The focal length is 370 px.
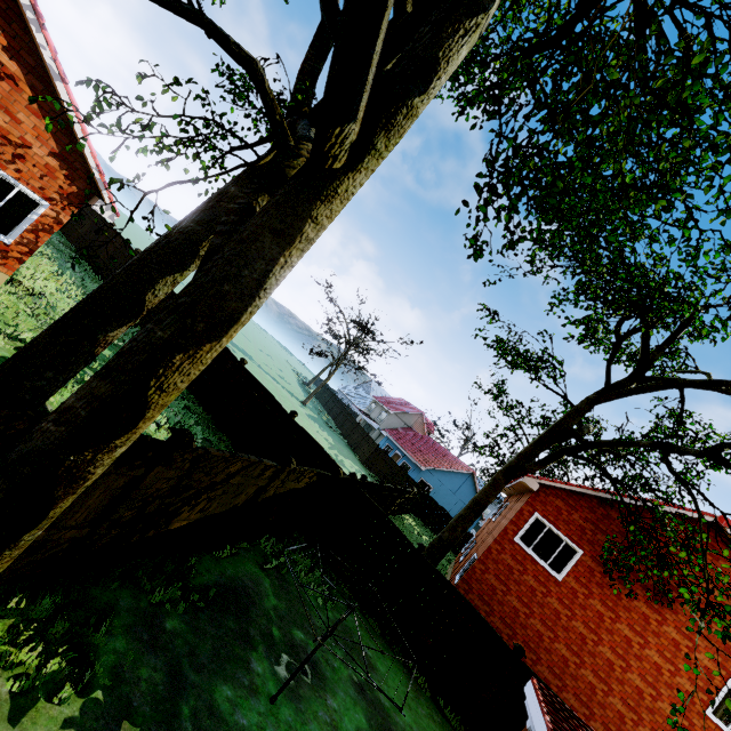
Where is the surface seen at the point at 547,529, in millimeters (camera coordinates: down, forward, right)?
(6499, 14492, 7223)

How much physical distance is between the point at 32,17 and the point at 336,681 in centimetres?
1434

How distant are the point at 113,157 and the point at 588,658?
18764 mm

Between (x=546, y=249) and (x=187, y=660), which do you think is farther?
(x=546, y=249)

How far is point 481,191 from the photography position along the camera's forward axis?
15.7 feet

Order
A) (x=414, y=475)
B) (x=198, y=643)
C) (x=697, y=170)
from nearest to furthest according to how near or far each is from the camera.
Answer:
(x=697, y=170), (x=198, y=643), (x=414, y=475)

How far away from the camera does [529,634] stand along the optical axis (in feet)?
44.0

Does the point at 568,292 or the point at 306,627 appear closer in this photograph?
the point at 306,627

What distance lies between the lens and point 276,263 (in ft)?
7.14

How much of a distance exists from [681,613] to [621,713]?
12.5 feet

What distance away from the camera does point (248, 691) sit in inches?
222

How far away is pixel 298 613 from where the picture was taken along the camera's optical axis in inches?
324

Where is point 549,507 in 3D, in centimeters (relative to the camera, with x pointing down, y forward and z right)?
(567, 1459, 736)

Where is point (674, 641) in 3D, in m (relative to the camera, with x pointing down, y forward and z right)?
(9.31, 12.34, 10.43)

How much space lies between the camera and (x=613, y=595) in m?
13.1

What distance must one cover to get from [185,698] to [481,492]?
34.8 ft

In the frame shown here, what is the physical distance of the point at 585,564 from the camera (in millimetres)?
13672

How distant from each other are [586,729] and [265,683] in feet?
15.5

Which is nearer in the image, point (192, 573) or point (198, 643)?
point (198, 643)

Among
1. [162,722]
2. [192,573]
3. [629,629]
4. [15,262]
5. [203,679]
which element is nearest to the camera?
[162,722]

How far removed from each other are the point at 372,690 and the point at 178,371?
9.27 metres

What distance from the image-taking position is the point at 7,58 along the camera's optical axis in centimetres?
737

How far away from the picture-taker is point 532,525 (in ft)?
48.0
